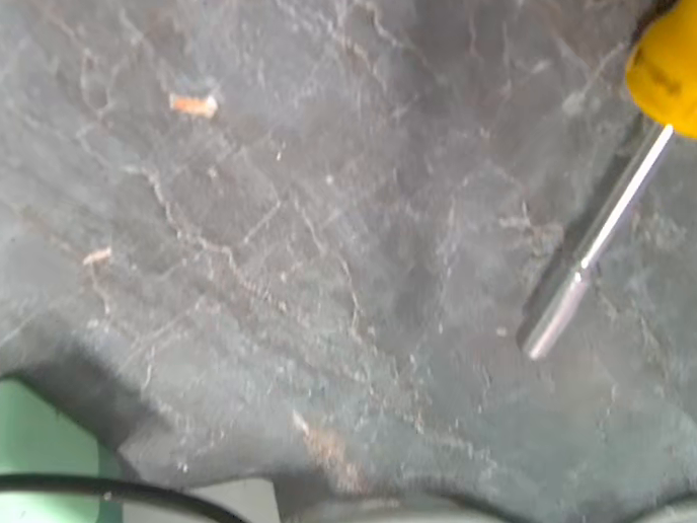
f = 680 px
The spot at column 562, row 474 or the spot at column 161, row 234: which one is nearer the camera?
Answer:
The spot at column 161, row 234.
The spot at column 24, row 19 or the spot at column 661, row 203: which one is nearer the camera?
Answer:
The spot at column 24, row 19.
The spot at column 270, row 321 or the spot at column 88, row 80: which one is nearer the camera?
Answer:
The spot at column 88, row 80.
